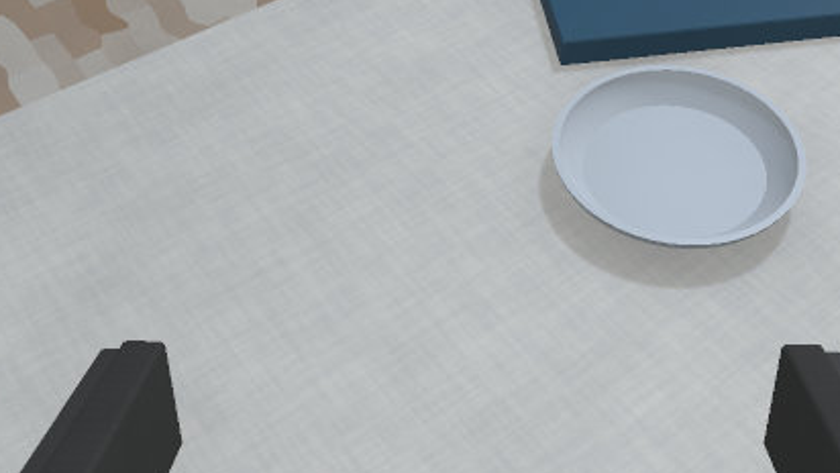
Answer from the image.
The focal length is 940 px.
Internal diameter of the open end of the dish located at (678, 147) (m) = 0.060
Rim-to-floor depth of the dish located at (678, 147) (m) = 0.007
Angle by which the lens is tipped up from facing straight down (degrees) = 40
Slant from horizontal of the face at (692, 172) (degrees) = 0
